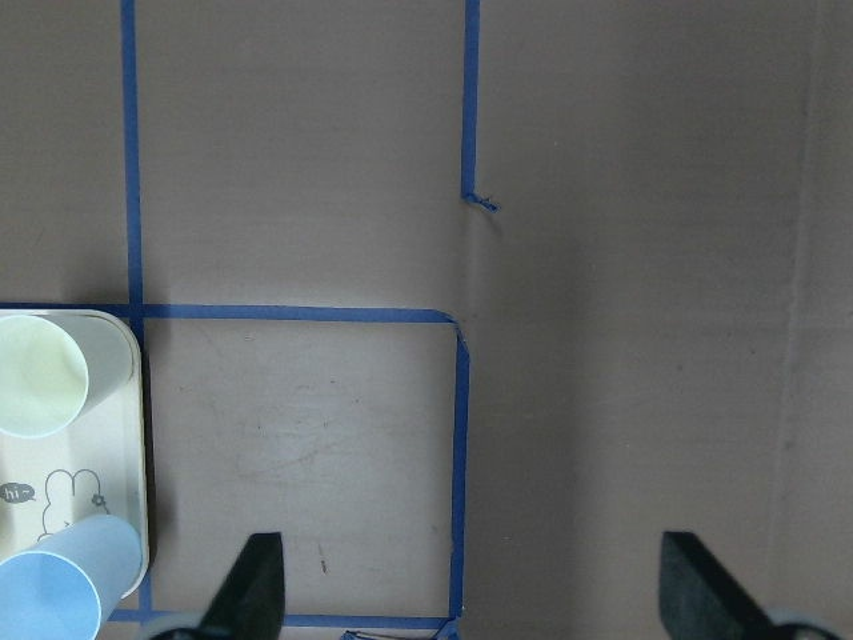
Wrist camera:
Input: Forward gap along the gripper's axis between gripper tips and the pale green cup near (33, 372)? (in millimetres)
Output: 292 mm
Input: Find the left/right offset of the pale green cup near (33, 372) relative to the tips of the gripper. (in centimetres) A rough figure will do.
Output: left 31 cm
